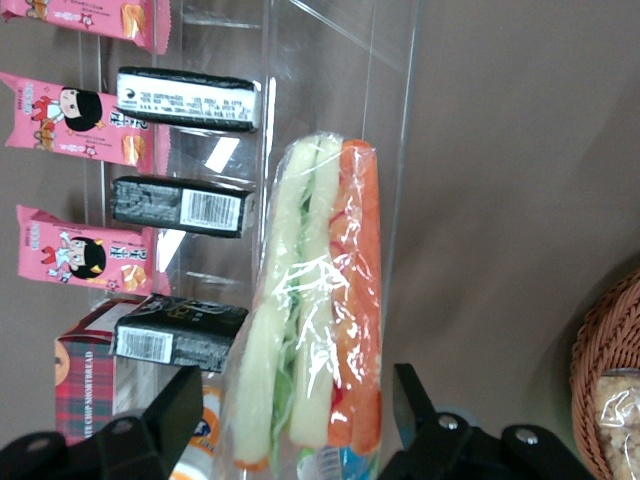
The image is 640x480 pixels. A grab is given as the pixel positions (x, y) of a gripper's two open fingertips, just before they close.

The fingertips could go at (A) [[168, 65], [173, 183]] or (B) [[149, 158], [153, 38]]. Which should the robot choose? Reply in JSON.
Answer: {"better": "B", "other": "blocked"}

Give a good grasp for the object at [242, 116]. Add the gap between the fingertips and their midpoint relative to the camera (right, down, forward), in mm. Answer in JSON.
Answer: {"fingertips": [[201, 150], [206, 62]], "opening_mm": 51, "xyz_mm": [-73, -81, 232]}

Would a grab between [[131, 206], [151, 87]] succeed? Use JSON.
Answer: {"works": false, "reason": "finger_hits_object"}

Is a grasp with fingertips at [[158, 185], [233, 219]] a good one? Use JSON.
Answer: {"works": false, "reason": "too_narrow"}

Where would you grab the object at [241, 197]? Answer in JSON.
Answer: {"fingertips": [[191, 241], [200, 162]]}

